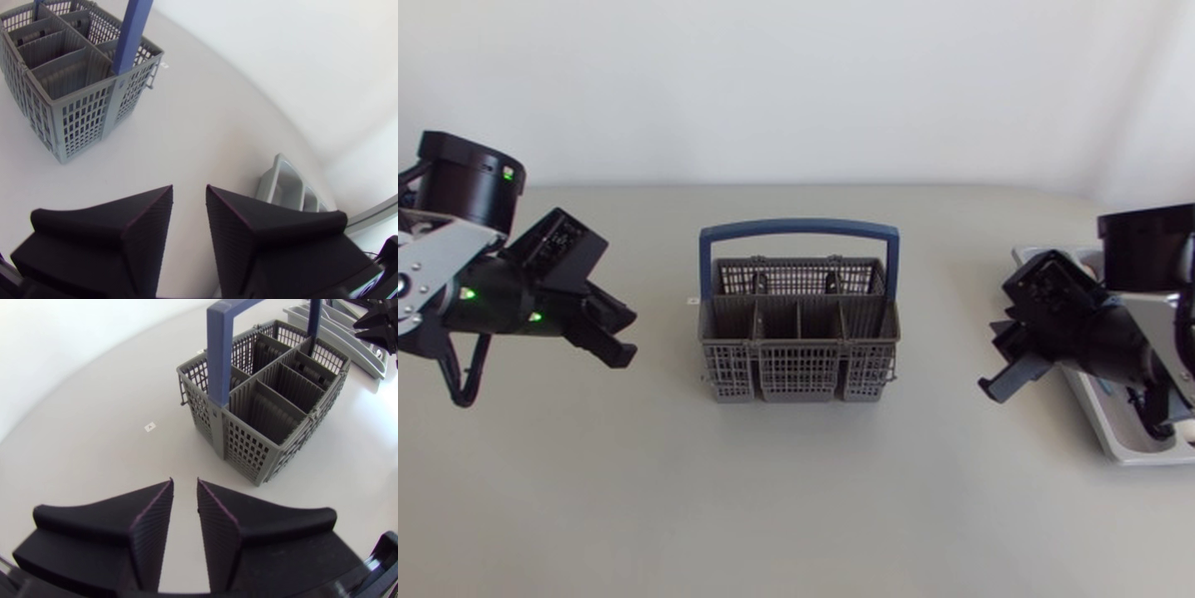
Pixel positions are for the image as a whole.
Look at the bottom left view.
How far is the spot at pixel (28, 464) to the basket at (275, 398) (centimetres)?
52.2 centimetres
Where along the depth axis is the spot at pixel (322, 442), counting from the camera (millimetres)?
262 millimetres
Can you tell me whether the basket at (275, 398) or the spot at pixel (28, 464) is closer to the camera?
The basket at (275, 398)
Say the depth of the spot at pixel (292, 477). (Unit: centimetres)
24.4 centimetres
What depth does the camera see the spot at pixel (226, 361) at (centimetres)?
13.7 centimetres
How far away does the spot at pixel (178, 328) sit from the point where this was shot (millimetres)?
494 millimetres
